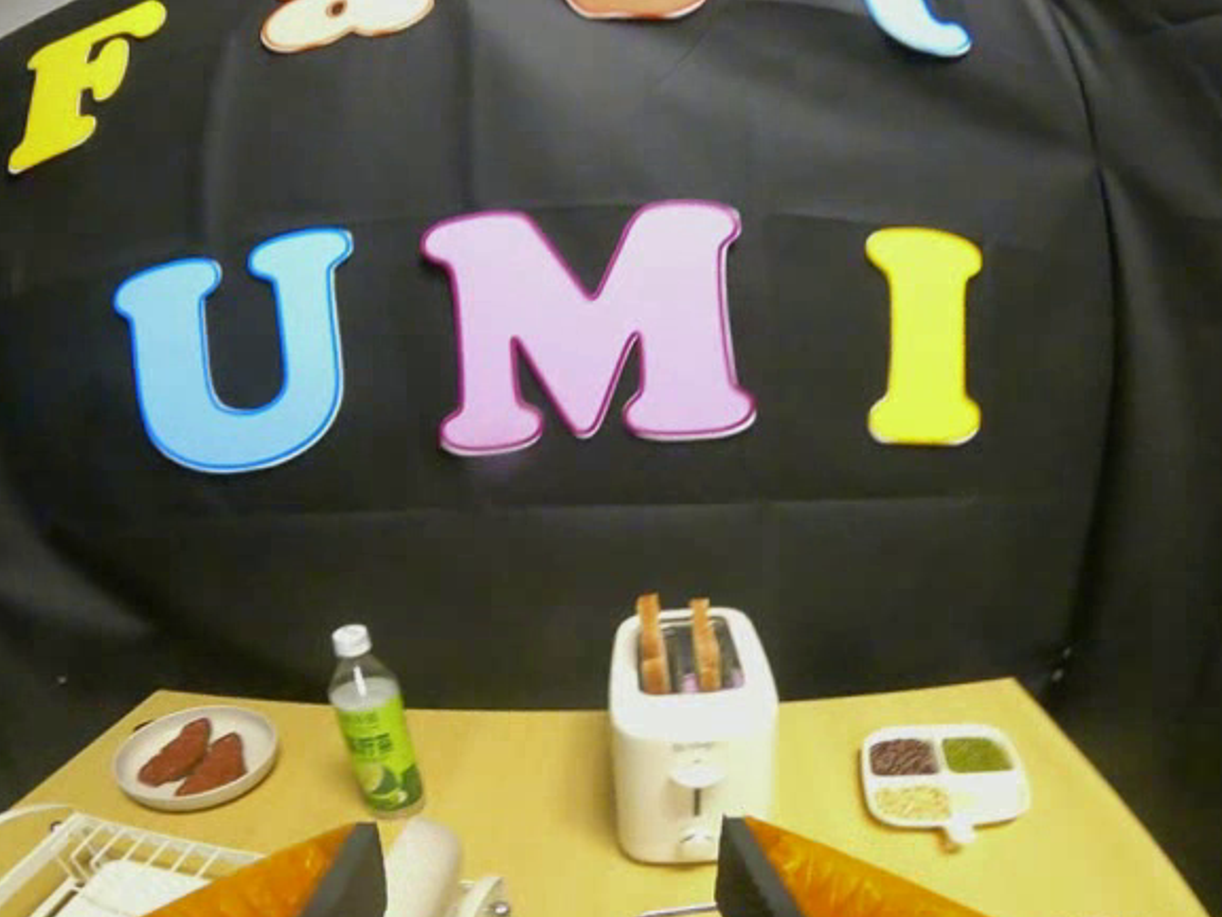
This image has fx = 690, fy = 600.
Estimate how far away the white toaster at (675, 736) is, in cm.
47.6
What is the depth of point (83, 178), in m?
0.63
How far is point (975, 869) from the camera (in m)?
0.43
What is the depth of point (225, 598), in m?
0.78
